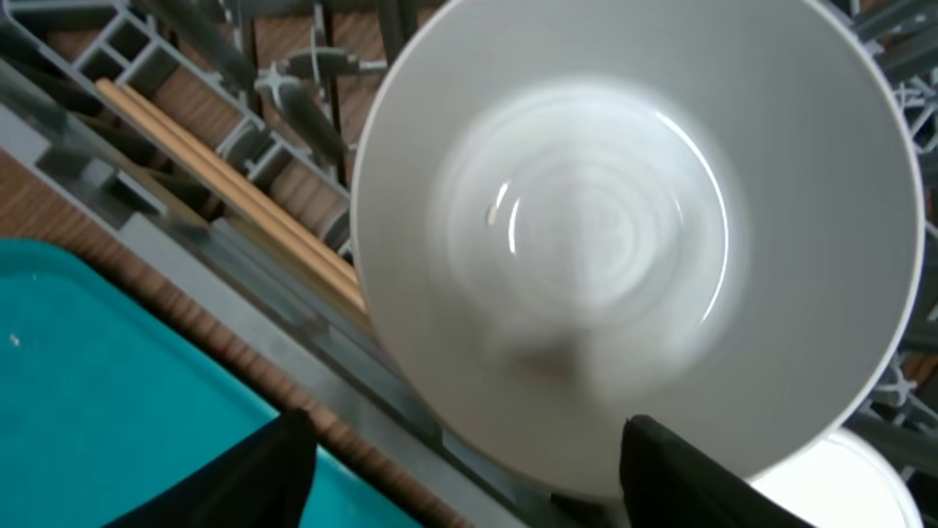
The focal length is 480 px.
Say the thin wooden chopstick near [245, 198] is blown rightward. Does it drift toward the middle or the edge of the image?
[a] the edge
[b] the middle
b
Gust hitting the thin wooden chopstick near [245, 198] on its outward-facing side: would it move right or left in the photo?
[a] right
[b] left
a
